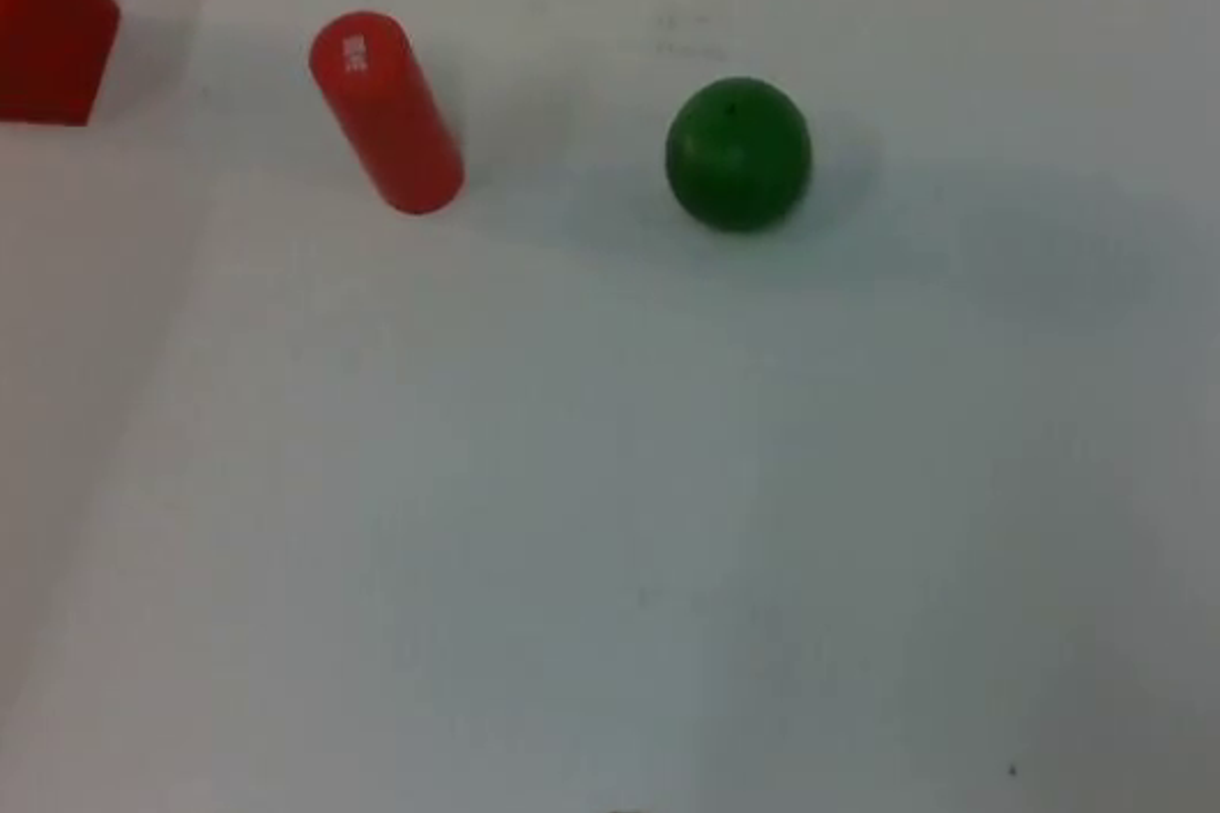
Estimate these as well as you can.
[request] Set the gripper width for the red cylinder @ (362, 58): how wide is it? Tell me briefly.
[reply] About 0.028 m, judging by the image.
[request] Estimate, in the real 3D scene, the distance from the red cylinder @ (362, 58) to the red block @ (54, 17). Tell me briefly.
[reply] Estimated: 0.131 m.
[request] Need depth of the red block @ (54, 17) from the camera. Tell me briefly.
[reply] The depth is 0.455 m.
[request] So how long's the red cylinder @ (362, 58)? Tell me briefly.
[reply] 0.065 m.
